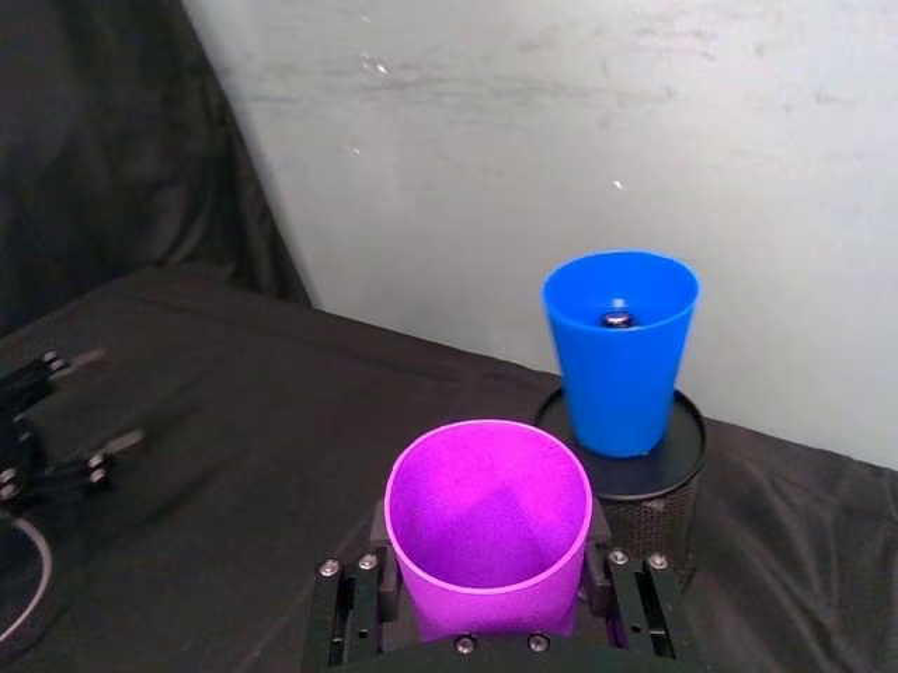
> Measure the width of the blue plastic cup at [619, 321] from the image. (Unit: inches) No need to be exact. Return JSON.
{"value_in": 2}
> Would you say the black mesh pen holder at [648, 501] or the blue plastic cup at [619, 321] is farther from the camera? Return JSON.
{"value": "blue plastic cup"}
